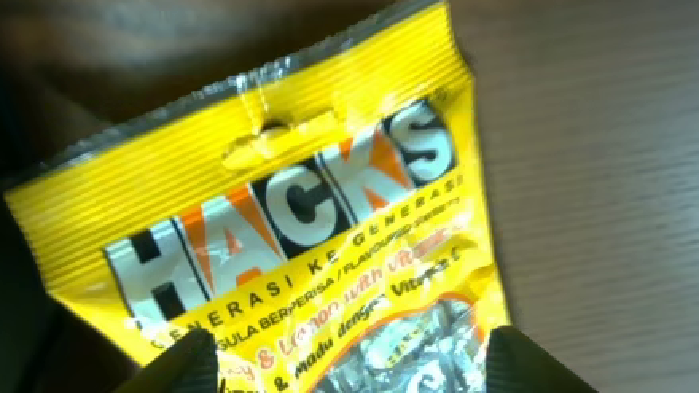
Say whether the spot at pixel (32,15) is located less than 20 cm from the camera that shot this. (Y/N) Y.
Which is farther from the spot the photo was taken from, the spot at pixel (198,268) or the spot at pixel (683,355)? spot at pixel (683,355)
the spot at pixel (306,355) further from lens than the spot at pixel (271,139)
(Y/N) Y.
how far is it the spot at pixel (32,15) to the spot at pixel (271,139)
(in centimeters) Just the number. 6.4
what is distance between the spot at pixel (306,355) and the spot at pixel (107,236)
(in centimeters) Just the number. 6.1
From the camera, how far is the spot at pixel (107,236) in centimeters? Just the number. 11.5
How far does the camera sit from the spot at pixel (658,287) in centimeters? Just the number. 19.5
